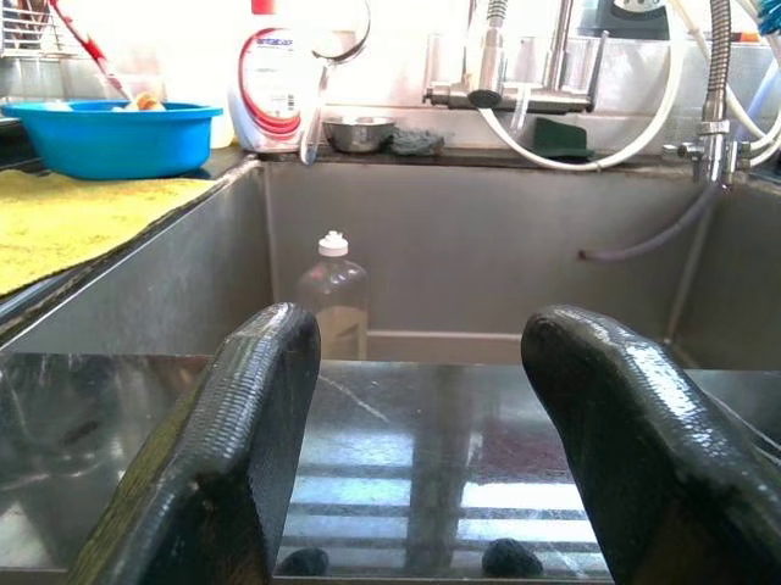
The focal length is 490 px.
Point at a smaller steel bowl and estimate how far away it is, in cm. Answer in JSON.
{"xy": [350, 134], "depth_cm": 53.7}
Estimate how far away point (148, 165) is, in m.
0.398
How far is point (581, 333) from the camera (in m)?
0.081
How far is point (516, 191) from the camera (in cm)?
55.2
